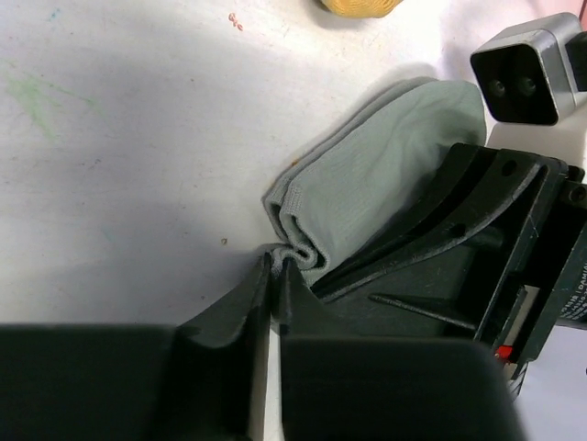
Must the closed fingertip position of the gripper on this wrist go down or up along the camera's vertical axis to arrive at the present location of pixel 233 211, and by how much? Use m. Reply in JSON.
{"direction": "up", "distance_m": 0.022}

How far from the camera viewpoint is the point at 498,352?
15.2cm

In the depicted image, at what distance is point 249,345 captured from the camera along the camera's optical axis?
0.071 m

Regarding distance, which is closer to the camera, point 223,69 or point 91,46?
point 91,46

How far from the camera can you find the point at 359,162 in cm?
16.3

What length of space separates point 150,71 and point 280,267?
0.264ft

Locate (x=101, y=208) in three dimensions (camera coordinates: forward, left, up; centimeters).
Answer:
(10.5, 5.6, 0.4)

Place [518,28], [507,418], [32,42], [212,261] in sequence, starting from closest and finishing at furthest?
[507,418]
[32,42]
[212,261]
[518,28]

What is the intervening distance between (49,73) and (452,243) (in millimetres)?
145

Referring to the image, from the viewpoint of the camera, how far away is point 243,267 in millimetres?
147

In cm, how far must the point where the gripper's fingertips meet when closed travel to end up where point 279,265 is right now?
0.8

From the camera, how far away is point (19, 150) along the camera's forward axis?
0.089 m

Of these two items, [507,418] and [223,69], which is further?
[223,69]

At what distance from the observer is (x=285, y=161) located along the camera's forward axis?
0.146 m

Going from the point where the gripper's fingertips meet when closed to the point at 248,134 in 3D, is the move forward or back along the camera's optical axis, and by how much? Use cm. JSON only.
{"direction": "back", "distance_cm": 1.8}

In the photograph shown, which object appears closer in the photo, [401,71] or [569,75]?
[569,75]

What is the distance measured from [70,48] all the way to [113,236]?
5.2cm

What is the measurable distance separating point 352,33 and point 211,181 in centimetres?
8.9

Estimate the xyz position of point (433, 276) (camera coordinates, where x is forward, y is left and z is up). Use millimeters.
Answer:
(157, -62, -23)

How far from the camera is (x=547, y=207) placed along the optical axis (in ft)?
0.469

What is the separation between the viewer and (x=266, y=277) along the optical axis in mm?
118

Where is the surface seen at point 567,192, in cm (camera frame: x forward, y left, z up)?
(14.0, -10.9, 1.2)

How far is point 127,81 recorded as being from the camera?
3.97 inches

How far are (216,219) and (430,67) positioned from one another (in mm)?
148

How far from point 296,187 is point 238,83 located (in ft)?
0.146

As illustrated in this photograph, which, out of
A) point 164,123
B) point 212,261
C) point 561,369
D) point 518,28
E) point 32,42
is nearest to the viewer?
point 32,42

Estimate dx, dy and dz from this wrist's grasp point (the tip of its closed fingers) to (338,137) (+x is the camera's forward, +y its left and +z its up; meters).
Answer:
(0.010, -0.027, 0.055)
